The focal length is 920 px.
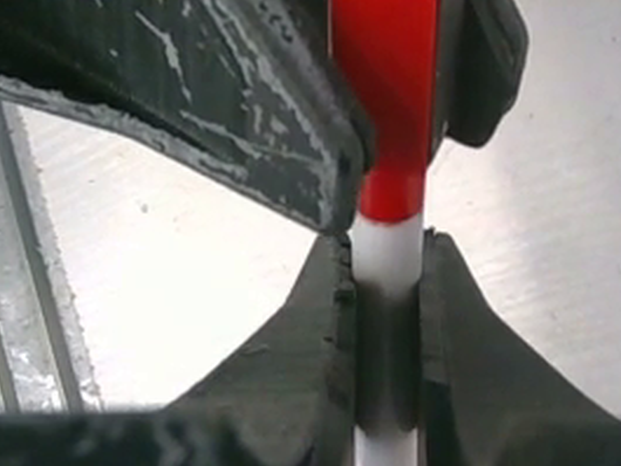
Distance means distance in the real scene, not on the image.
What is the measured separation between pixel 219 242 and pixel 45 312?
3.17 inches

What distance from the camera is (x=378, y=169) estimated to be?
101 mm

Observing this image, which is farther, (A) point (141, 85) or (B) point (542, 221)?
(B) point (542, 221)

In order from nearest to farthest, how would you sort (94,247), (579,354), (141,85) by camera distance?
(141,85)
(579,354)
(94,247)

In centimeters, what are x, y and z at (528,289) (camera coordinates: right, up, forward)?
(5.9, -1.5, 24.4)

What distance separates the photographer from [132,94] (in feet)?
0.334

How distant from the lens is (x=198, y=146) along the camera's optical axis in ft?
0.323

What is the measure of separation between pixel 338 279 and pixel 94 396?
226mm

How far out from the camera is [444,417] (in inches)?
3.08

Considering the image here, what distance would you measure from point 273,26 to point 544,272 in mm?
173

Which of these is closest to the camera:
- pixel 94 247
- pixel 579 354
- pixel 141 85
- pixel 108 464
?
pixel 108 464

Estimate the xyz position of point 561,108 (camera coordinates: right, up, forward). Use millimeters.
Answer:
(66, 33, 235)

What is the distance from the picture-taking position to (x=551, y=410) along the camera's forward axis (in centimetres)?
7.9

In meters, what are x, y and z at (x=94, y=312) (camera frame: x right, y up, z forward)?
(-0.072, -0.026, 0.319)

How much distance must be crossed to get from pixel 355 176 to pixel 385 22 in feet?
0.051

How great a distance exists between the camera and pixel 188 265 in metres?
0.298

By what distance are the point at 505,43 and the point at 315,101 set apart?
28 millimetres

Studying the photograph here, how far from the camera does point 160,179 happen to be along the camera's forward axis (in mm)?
301

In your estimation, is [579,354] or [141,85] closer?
[141,85]

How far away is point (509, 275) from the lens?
0.809 ft

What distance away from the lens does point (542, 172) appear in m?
0.239

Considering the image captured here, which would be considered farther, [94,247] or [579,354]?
[94,247]
